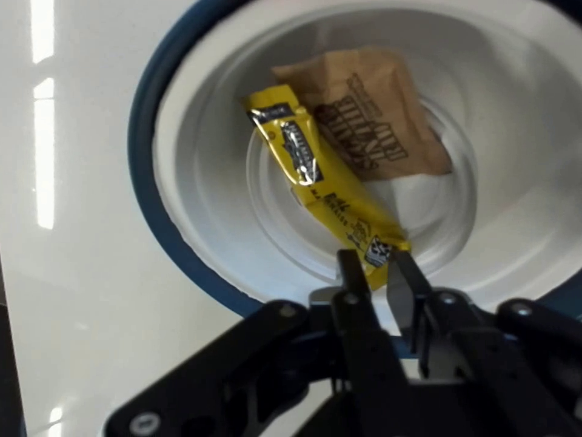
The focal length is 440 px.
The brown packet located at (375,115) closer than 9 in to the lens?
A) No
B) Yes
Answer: B
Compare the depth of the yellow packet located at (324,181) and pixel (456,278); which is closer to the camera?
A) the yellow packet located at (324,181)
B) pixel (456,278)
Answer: A
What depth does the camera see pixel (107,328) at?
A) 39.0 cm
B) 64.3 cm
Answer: A
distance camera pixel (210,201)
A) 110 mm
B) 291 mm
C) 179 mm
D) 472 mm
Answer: C
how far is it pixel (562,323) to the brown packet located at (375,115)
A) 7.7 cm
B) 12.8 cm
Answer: A
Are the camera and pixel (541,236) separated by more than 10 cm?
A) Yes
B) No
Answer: A
